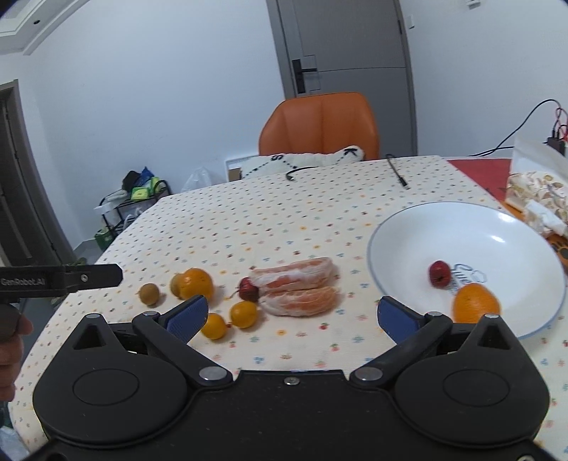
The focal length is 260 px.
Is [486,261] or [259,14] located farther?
[259,14]

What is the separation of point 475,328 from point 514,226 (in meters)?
0.25

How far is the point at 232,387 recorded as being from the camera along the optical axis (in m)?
0.05

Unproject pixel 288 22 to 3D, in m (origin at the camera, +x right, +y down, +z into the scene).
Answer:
(-0.023, -1.365, 1.306)

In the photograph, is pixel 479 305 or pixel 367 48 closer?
pixel 479 305

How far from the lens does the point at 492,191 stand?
0.37 m

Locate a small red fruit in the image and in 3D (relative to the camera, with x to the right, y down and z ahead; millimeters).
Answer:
(439, 273), at (135, 36, 214)

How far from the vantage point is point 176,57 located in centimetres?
141.6

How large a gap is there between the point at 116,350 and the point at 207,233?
1.208ft

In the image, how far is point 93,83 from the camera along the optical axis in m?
1.43

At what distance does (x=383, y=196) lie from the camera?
1.367ft

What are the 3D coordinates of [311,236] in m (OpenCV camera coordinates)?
(0.026, 0.003, 0.351)

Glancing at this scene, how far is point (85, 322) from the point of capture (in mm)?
67

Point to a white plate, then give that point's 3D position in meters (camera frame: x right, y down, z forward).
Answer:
(462, 227), at (0.202, -0.008, 0.269)

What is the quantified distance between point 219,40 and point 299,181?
5.015 ft

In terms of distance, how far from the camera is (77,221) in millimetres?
2077

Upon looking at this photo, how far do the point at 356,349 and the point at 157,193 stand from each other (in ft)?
6.27

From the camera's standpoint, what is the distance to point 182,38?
1.34 m

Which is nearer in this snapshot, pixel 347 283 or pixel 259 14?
pixel 347 283

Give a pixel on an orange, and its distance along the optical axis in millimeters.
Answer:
(476,303), 156 millimeters
